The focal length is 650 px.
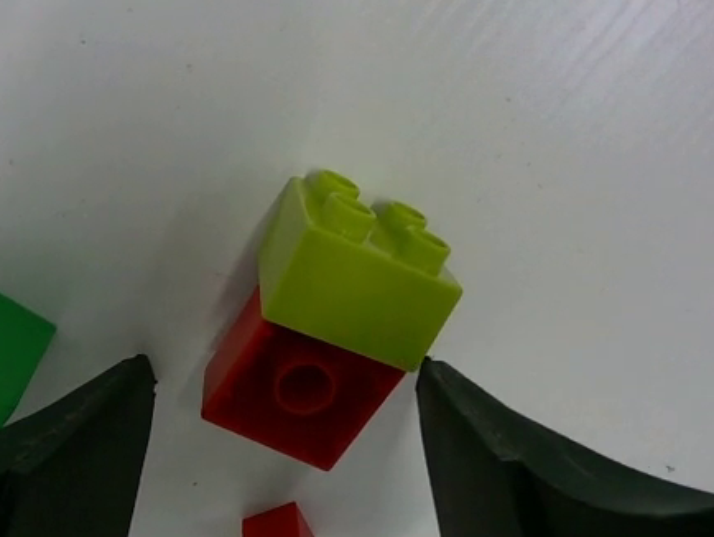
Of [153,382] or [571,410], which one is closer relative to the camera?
[153,382]

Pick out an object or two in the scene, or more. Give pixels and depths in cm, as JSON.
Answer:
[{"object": "red brick", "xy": [303, 392], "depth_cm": 13.2}, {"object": "lime brick", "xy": [356, 272], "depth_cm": 11.3}]

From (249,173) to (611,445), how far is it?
4.87 inches

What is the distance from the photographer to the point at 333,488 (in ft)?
0.56

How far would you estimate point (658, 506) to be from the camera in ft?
0.22

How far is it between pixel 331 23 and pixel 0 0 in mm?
60

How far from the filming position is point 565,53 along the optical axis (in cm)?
13.4

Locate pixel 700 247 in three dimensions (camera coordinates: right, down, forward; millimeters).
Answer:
(81, -5, 158)

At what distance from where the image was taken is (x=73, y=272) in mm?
135

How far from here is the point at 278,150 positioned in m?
0.13

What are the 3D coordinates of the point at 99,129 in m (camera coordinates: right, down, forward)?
(-0.051, -0.027, 0.125)

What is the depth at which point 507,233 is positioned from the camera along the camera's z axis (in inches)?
5.83

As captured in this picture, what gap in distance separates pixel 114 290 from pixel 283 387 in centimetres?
4.4

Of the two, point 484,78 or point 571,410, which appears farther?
point 571,410

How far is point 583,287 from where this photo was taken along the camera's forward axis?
157 millimetres

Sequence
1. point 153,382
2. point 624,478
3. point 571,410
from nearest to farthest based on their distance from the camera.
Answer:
1. point 624,478
2. point 153,382
3. point 571,410

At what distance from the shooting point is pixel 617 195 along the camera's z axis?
0.15 metres

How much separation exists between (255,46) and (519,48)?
0.171 ft
